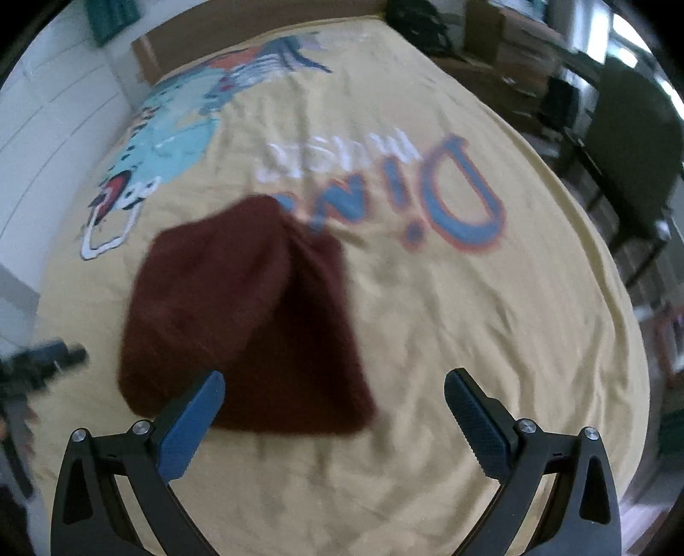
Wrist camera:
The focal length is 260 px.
Ranking the spot at (x=290, y=278) and the printed lettering at (x=428, y=193) by depth, the farther comes out as the printed lettering at (x=428, y=193).
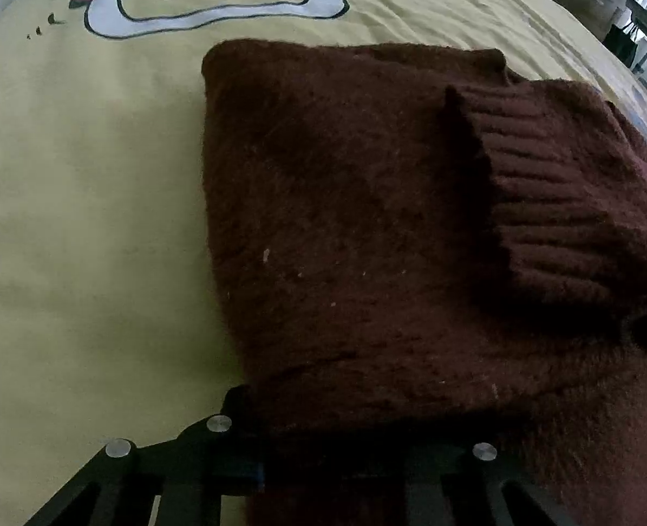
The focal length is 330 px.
Ranking the sweater at (x=378, y=244) and the spot at (x=252, y=3) by depth, the farther comes out as the spot at (x=252, y=3).
